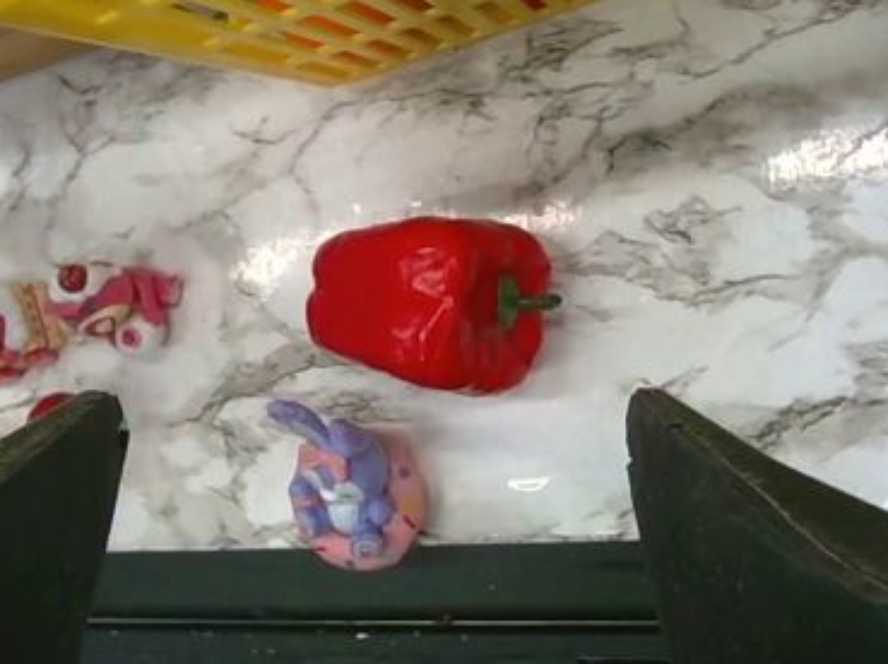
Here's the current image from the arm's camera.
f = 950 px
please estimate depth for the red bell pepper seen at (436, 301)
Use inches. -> Its depth is about 13.3 inches.
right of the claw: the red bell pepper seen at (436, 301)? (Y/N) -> Y
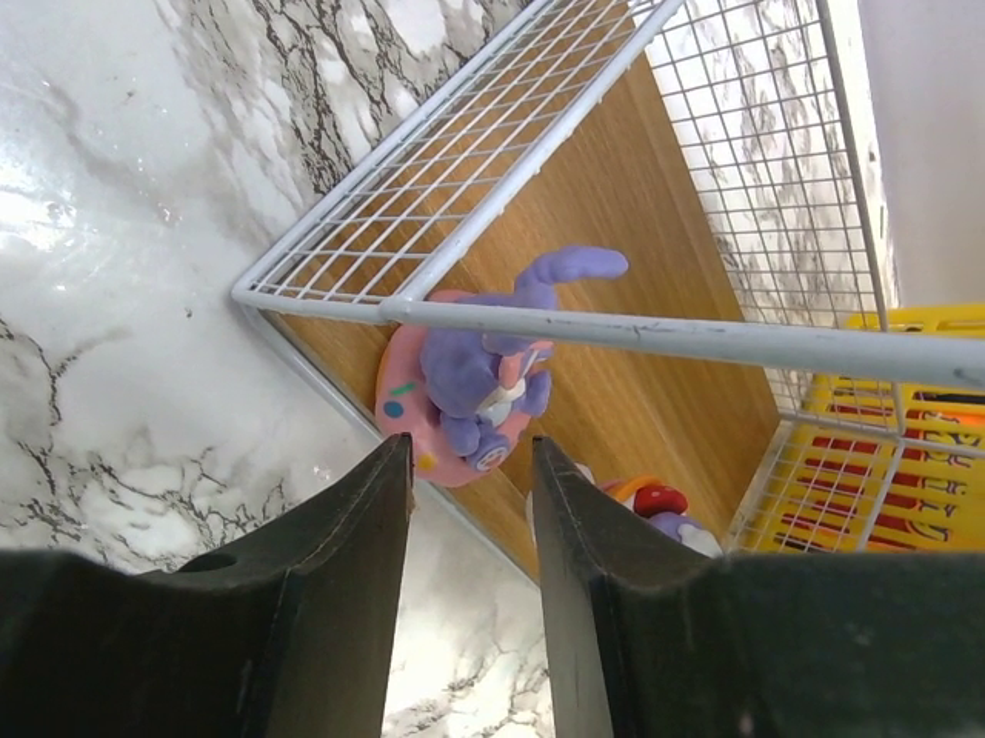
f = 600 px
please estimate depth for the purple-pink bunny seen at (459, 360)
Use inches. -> Its depth is about 6.4 inches.
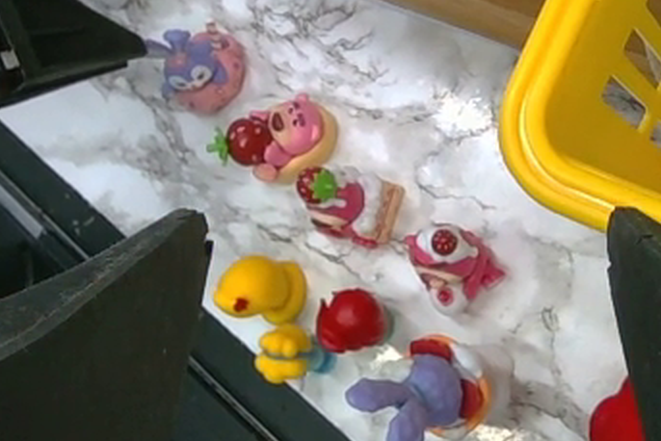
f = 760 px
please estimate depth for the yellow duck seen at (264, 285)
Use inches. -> Its depth is about 17.5 inches.
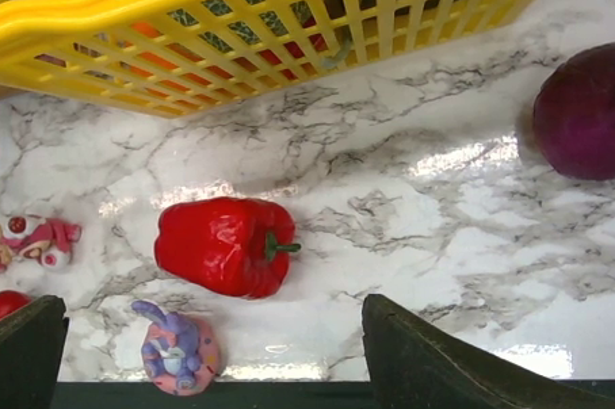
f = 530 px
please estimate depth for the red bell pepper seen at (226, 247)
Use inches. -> Its depth is about 13.2 inches.
